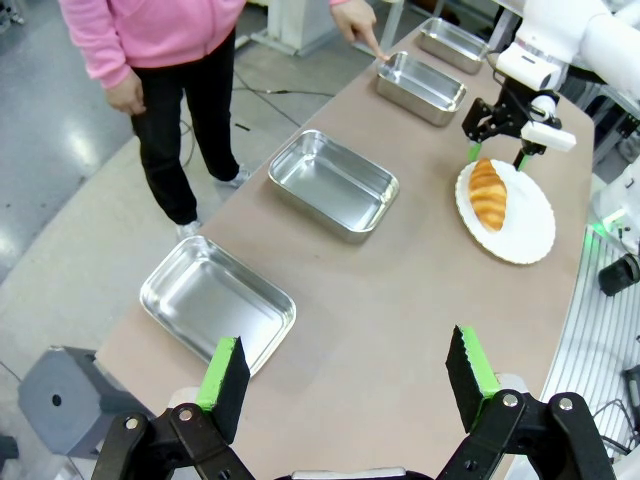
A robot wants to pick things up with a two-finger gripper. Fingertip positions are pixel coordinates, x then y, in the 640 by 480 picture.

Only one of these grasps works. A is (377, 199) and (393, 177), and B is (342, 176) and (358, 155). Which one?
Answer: B

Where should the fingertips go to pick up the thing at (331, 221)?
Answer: [[335, 252], [341, 216]]

